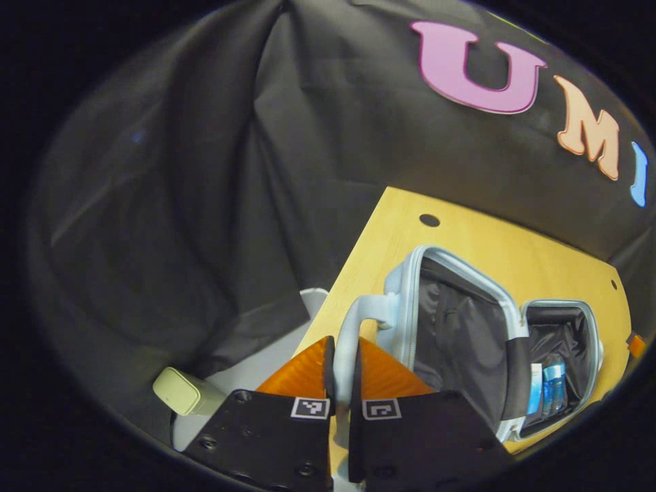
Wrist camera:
Tell which is farther away: the spot at (242, 322) or the suitcase at (457, 335). -> The spot at (242, 322).
Give me the range from the camera to the spot at (238, 242). I need it in inches. -> 23.4 in.
Please tell me whether the spot at (444, 358) or the spot at (368, 165) is farther from the camera. -> The spot at (368, 165).
does the spot at (267, 352) exceed 40 in in distance from the camera
(Y/N) -> N.
is the spot at (432, 354) more distant from the lens than the spot at (307, 206)
(Y/N) -> N.
How far is the suitcase at (457, 335) to the spot at (242, 322) in inches? -> 27.5 in.
Roughly how far is the spot at (444, 358) from the spot at (307, 206) in the actual scene in inches? -> 23.6 in.
